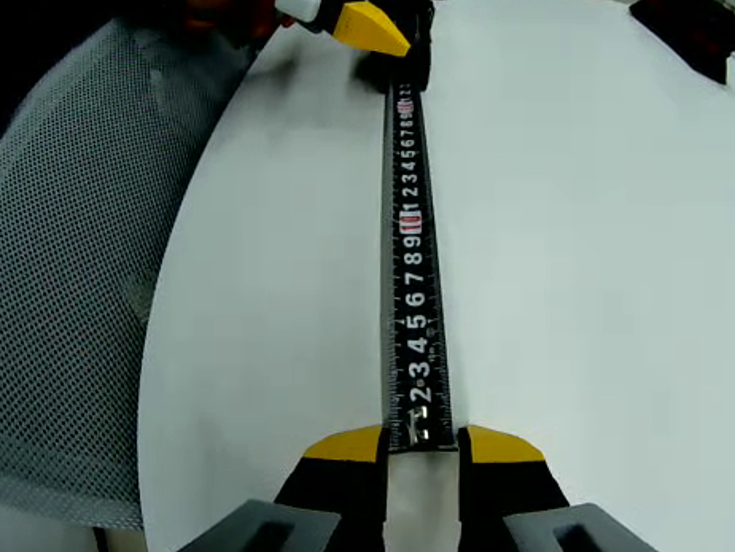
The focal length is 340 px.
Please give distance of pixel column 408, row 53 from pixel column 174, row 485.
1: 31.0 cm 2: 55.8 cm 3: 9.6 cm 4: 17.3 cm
1: 31.0 cm
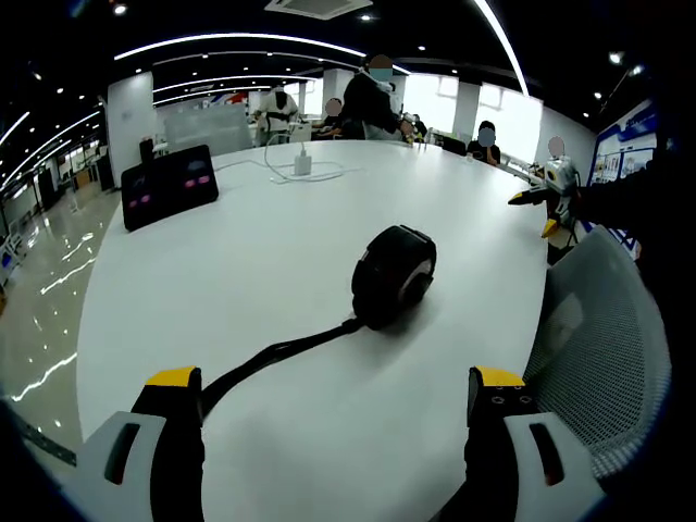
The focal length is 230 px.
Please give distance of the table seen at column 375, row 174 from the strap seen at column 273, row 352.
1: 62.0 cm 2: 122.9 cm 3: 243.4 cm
1: 62.0 cm
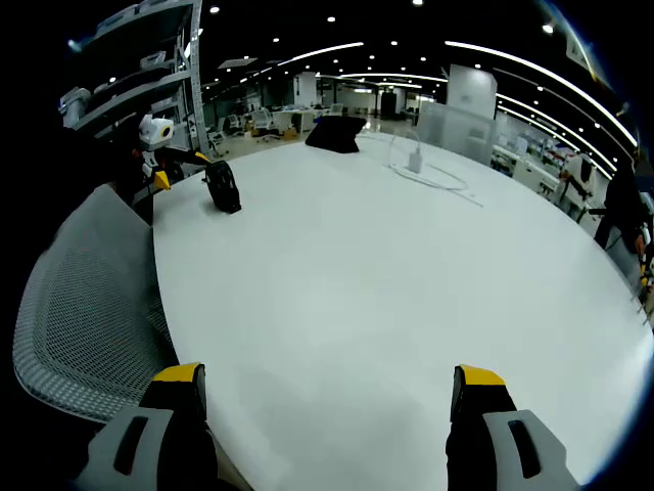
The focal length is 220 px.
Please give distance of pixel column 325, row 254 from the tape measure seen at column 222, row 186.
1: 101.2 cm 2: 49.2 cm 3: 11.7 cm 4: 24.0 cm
4: 24.0 cm
